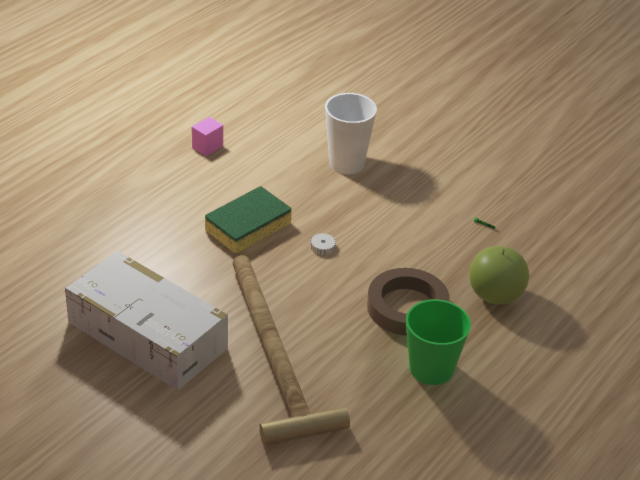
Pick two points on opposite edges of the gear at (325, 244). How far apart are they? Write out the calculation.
True size ≈ 3.6 cm
Edges: (310, 244), (335, 244)
Size in the image = 335 - 310 = 25 px
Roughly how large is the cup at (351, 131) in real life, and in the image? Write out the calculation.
True size ≈ 12.3 cm
Edges: (351, 93), (351, 173)
Size in the image = 173 - 93 = 80 px
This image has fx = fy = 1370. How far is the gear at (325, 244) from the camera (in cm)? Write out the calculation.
Depth = focal length · true size / size in the image = 1370 · 3.6 / 25 = 197.3 cm
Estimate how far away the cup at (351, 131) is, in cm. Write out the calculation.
Depth = focal length · true size / size in the image = 1370 · 12.3 / 80 = 210.6 cm
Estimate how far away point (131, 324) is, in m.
1.754
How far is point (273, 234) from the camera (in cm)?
200.1
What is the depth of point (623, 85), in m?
2.346
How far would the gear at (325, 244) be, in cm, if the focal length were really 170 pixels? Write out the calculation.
Depth = focal length · true size / size in the image = 170 · 3.6 / 25 = 24.5 cm
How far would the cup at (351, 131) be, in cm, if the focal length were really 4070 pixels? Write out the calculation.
Depth = focal length · true size / size in the image = 4070 · 12.3 / 80 = 625.8 cm
